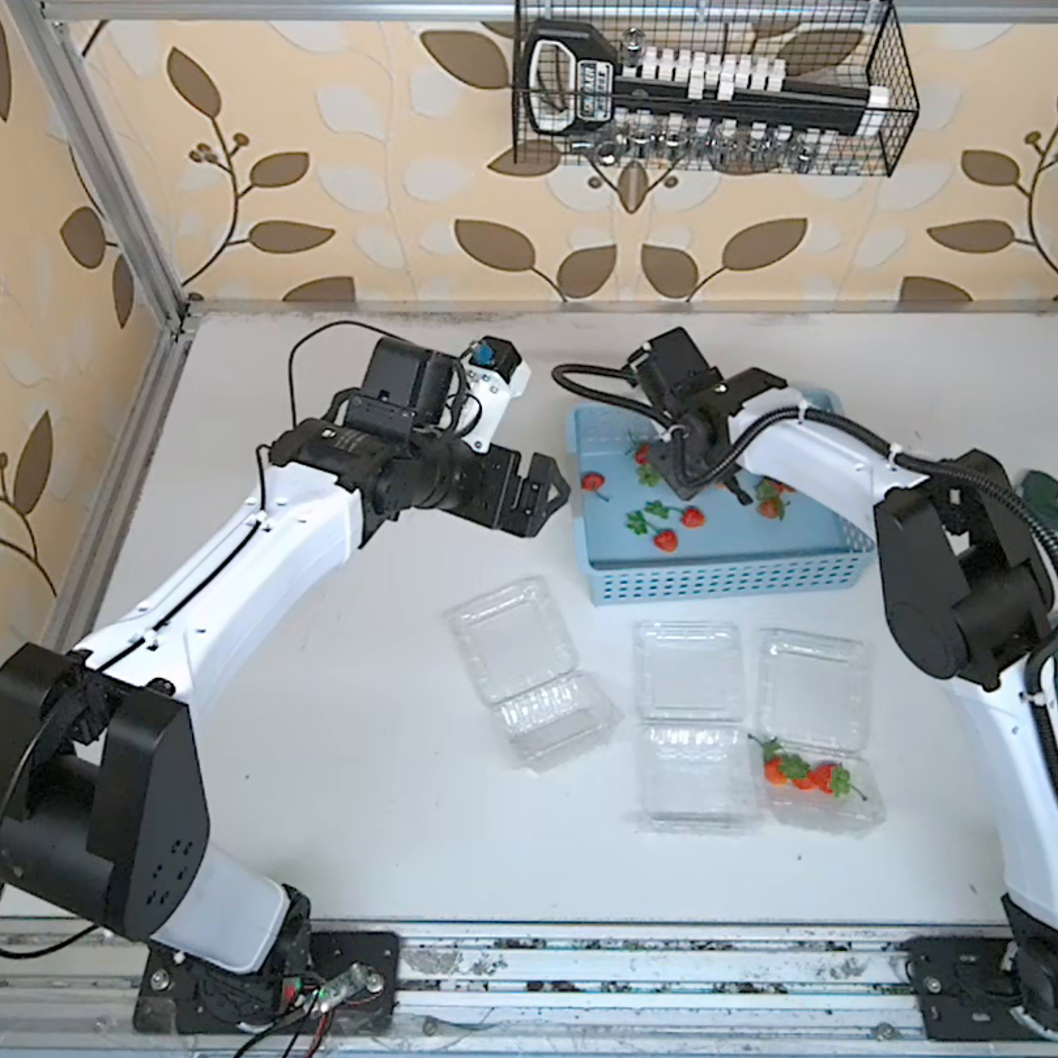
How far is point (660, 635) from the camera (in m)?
0.95
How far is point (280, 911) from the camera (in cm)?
65.6
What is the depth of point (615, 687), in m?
0.92
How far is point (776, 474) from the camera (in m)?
0.74
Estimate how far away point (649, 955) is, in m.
0.78
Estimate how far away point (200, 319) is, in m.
1.25
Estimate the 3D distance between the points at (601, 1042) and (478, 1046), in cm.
9.4
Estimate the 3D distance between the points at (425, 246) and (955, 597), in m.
0.80
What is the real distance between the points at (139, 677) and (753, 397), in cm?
50.2
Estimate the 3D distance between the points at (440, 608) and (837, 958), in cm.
45.8
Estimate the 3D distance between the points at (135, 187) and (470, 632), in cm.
66.5
